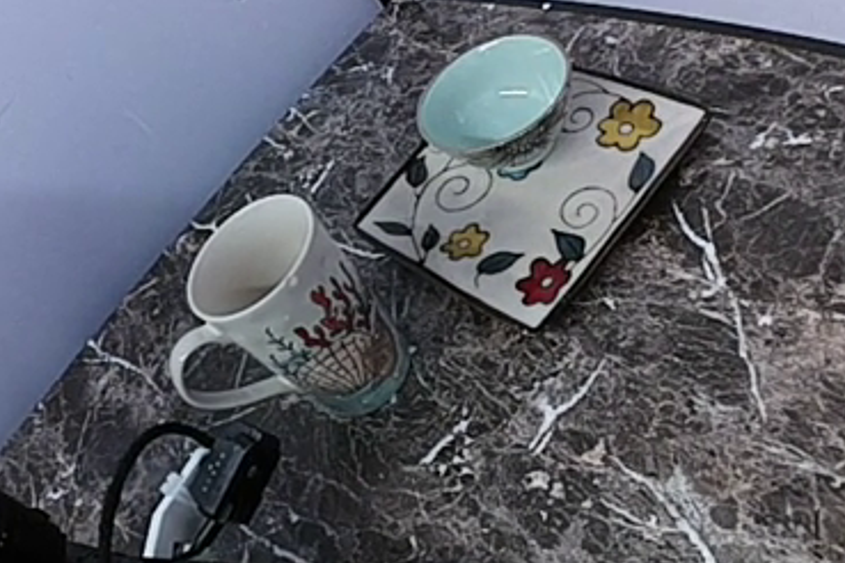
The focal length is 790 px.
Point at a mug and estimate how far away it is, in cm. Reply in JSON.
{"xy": [278, 294], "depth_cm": 43.0}
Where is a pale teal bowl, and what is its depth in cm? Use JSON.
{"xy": [491, 110], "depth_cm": 57.3}
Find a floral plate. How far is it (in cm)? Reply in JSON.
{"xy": [511, 236], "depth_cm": 53.6}
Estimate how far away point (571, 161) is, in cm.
54.8
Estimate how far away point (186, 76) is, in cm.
80.3
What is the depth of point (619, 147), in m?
0.528
